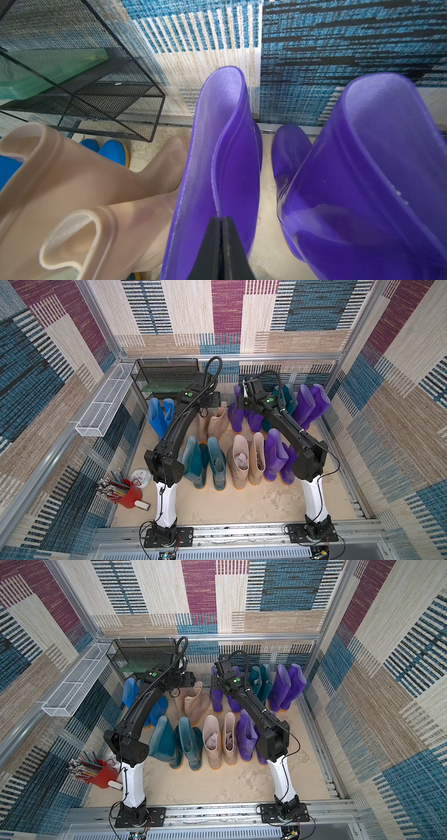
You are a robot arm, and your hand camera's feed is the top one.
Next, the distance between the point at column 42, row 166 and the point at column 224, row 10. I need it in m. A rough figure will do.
0.27
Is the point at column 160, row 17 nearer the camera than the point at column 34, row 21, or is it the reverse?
point at column 160, row 17
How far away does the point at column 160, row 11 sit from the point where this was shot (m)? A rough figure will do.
0.25
